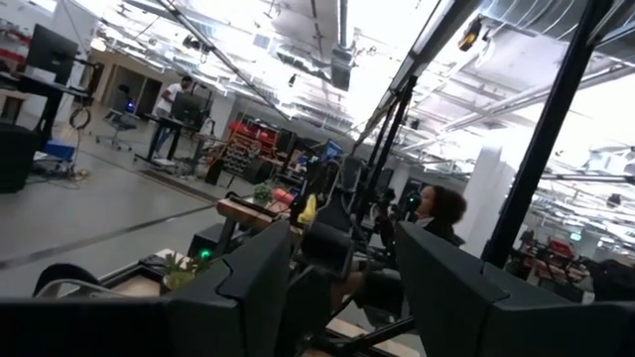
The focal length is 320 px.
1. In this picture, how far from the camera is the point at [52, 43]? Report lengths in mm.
3594 millimeters
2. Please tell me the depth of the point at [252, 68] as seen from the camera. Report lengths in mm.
5725 millimeters
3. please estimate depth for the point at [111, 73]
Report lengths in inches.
206.6 inches
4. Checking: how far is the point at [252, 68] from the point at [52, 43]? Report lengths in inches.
111.9 inches
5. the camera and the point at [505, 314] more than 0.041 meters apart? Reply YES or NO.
YES
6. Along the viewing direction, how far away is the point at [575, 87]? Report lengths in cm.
67.0 centimeters
